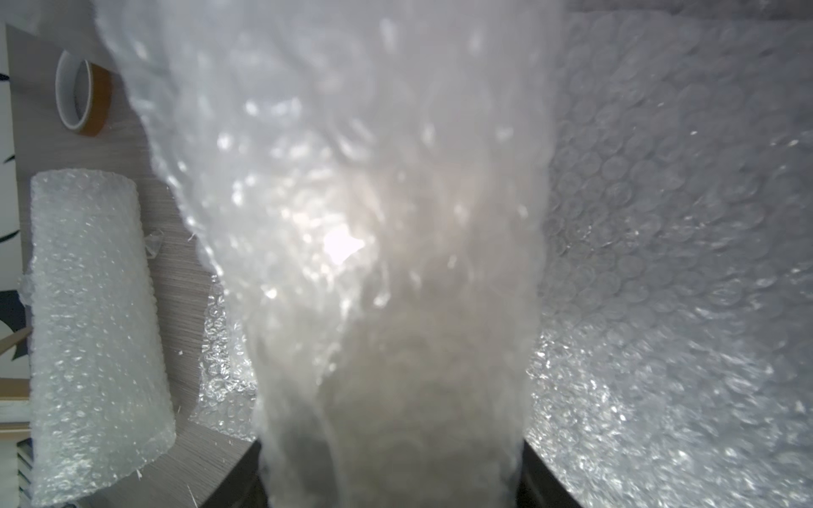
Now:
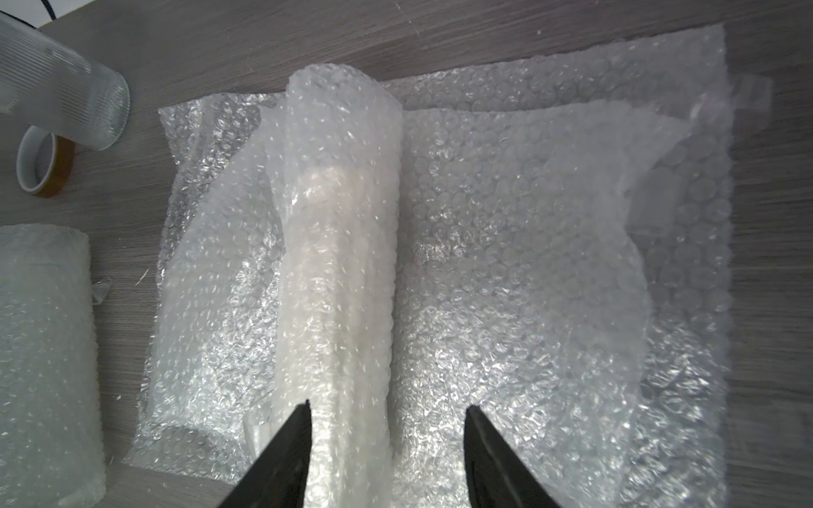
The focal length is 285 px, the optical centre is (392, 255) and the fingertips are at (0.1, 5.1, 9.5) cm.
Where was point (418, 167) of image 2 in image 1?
[579, 112]
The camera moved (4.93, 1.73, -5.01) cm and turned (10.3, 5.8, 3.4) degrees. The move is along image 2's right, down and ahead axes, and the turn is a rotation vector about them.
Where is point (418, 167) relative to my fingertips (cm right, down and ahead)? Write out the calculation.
Match in image 1: (579, 112)
Lens distortion: small
With the camera's turn undone = (579, 112) rotated by (-10.3, -5.8, -3.4) degrees = (523, 169)
Disparity in x = 523 - 418 = 105 px
Pixels from centre = 523 - 392 = 131 px
Depth = (focal length * move right - pixels from centre * move ahead) / disparity = (285 * 4.93 - 131 * (-5.01)) / 105 = (1405.05 - (-656.31)) / 105 = 2061.36 / 105 = 19.6 cm
Right of the camera ≈ 1.8 cm
Down from the camera ≈ -5.7 cm
Offset = (right, down, depth) - fingertips = (1.8, -5.7, 19.6) - (0.1, 5.1, 9.5) = (1.7, -10.8, 10.1) cm
If I closed now, would that point be between the fingertips? no
